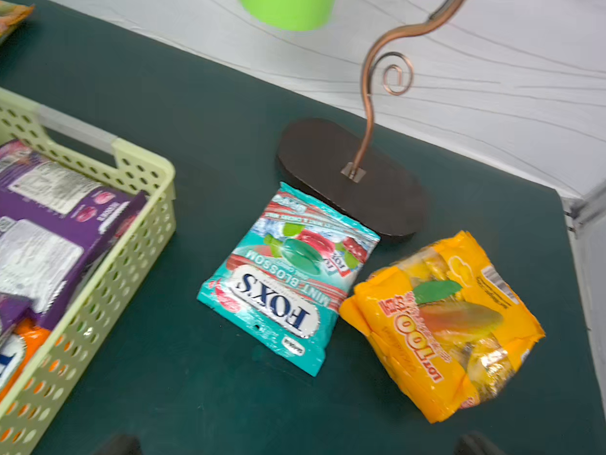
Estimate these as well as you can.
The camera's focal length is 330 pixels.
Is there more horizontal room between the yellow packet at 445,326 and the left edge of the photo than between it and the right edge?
Yes.
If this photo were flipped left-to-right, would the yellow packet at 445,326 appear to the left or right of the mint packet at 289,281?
Left.
